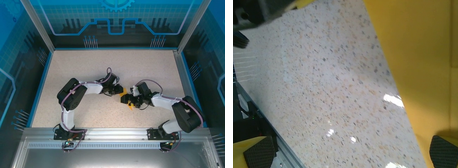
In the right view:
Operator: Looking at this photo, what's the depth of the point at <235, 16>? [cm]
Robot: About 7.2 cm
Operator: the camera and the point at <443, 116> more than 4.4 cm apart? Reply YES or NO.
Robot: YES
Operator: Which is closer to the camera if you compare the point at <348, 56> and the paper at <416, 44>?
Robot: The paper at <416, 44>
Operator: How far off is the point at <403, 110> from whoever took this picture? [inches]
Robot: About 4.1 in
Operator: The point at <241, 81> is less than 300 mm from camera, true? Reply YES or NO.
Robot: NO
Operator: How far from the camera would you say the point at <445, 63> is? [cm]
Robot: About 7.9 cm
